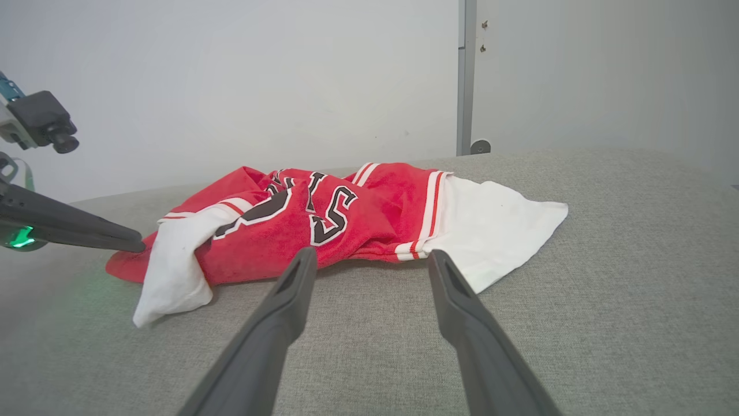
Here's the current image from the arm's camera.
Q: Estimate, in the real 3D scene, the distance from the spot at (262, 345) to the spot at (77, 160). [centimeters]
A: Somewhere around 91.8 centimetres.
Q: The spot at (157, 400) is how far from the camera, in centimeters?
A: It's 18.0 centimetres away.
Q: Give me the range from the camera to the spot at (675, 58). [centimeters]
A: About 50.2 centimetres.
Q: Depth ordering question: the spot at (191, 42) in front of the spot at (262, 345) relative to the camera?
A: No.
